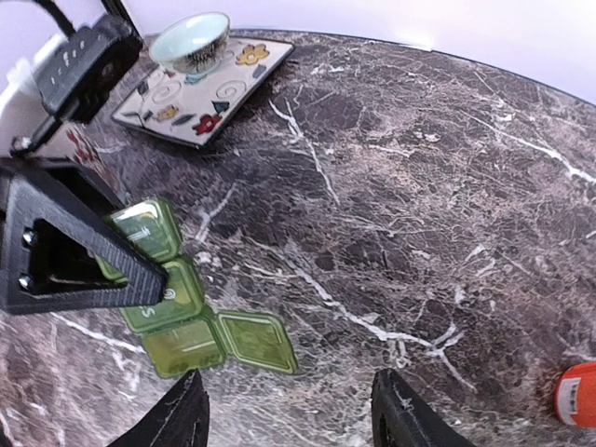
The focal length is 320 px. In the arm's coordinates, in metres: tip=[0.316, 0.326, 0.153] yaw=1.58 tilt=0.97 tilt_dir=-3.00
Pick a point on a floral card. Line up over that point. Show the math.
Floral card: pixel (184, 109)
Going straight down, the gripper lands at: (326, 386)
Error right in the picture ~ -0.162 m
Error up in the picture ~ 0.315 m
Picture right, in the arm's axes = (cos(yaw), sin(yaw)) = (cos(1.58), sin(1.58)) = (-0.009, 1.000)
Picture up, in the arm's axes = (-sin(yaw), cos(yaw)) = (-1.000, -0.009)
Move = error right * picture right + error up * picture up = -0.162 * (-0.009, 1.000) + 0.315 * (-1.000, -0.009) = (-0.314, -0.165) m
New position = tip + move = (0.316, 0.326) + (-0.314, -0.165) = (0.002, 0.161) m
Distance to move = sqrt((-0.314)**2 + (-0.165)**2) = 0.355 m
Lined up already (within 0.02 m)? 0.355 >= 0.02, so no
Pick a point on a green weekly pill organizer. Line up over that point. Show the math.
Green weekly pill organizer: pixel (184, 337)
Going straight down, the gripper lands at: (326, 386)
Error right in the picture ~ -0.057 m
Error up in the picture ~ 0.021 m
Picture right, in the arm's axes = (cos(yaw), sin(yaw)) = (cos(1.58), sin(1.58)) = (-0.009, 1.000)
Picture up, in the arm's axes = (-sin(yaw), cos(yaw)) = (-1.000, -0.009)
Move = error right * picture right + error up * picture up = -0.057 * (-0.009, 1.000) + 0.021 * (-1.000, -0.009) = (-0.020, -0.057) m
New position = tip + move = (0.316, 0.326) + (-0.020, -0.057) = (0.296, 0.269) m
Distance to move = sqrt((-0.020)**2 + (-0.057)**2) = 0.060 m
Lined up already (within 0.02 m)? 0.060 >= 0.02, so no
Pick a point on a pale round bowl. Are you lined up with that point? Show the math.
Pale round bowl: pixel (191, 51)
Going straight down, the gripper lands at: (326, 386)
Error right in the picture ~ -0.134 m
Error up in the picture ~ 0.349 m
Picture right, in the arm's axes = (cos(yaw), sin(yaw)) = (cos(1.58), sin(1.58)) = (-0.009, 1.000)
Picture up, in the arm's axes = (-sin(yaw), cos(yaw)) = (-1.000, -0.009)
Move = error right * picture right + error up * picture up = -0.134 * (-0.009, 1.000) + 0.349 * (-1.000, -0.009) = (-0.348, -0.137) m
New position = tip + move = (0.316, 0.326) + (-0.348, -0.137) = (-0.032, 0.189) m
Distance to move = sqrt((-0.348)**2 + (-0.137)**2) = 0.374 m
Lined up (within 0.02 m)? 0.374 >= 0.02, so no
